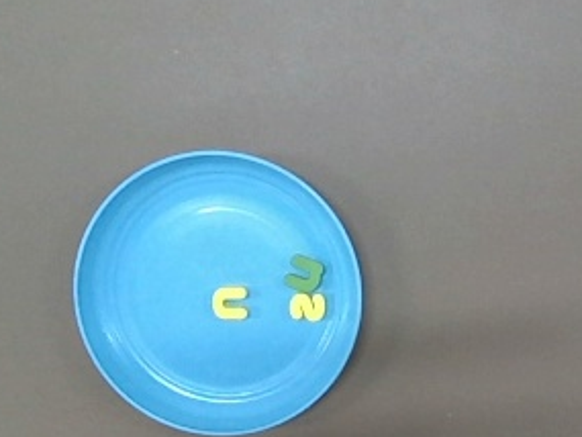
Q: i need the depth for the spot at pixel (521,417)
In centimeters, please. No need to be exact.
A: 55 cm
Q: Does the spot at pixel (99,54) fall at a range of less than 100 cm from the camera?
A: yes
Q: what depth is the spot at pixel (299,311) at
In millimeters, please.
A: 552 mm
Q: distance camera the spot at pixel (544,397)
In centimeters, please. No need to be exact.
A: 55 cm
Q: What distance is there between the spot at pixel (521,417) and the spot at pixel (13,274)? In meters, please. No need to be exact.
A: 0.38 m
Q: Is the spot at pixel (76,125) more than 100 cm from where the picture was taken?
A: no
